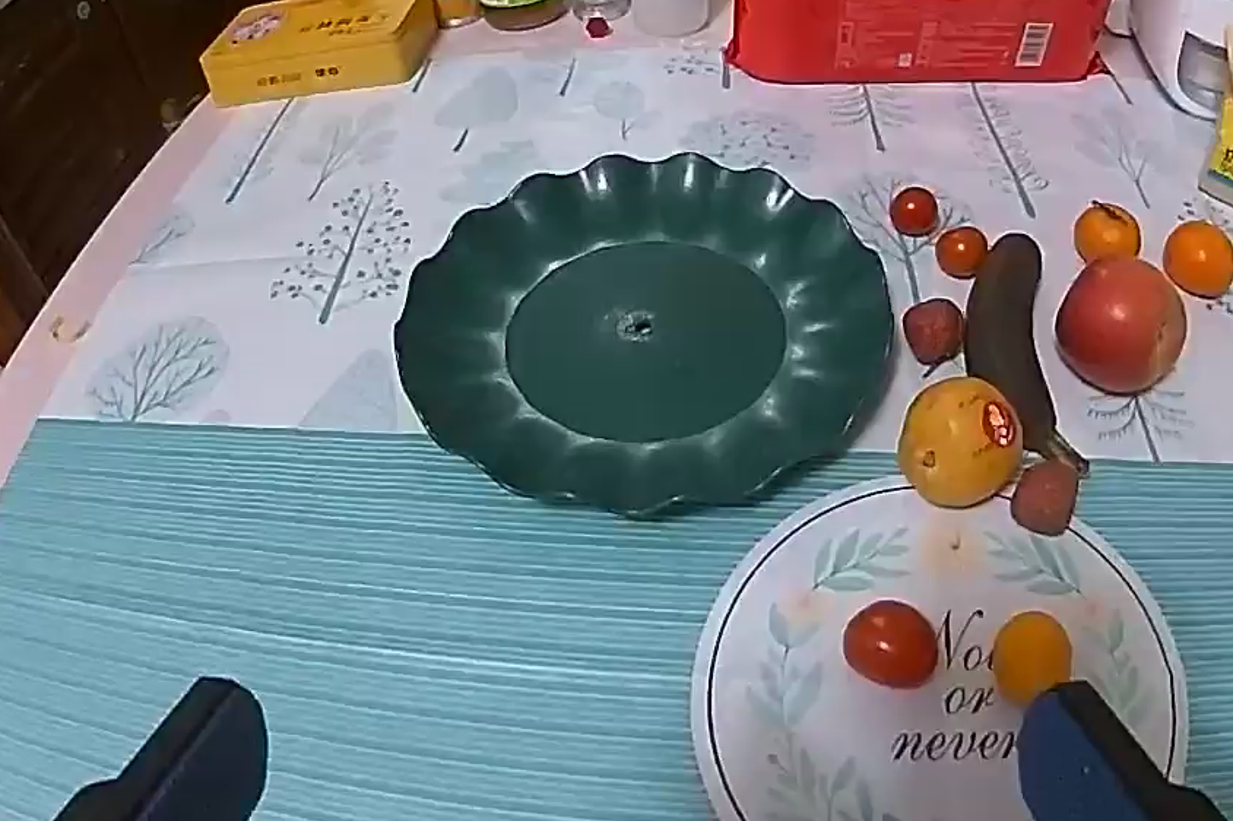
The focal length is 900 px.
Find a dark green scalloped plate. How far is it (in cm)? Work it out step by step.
Pixel: (463, 322)
Edge pixels: (393, 340), (894, 330)
Span in the image = sqrt((894 - 393)**2 + (340 - 330)**2) = 501 px
Physical span ~ 24.0 cm
Depth = focal length * physical span / span in the image = 900 * 24.0 / 501 = 43.1 cm
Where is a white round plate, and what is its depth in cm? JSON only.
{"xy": [785, 789], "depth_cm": 30.5}
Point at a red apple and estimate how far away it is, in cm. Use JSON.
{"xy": [1121, 325], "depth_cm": 36.7}
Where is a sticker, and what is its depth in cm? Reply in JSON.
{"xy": [1001, 422], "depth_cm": 34.1}
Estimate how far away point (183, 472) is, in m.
0.419
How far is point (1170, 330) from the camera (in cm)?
37.1
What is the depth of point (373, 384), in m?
0.444
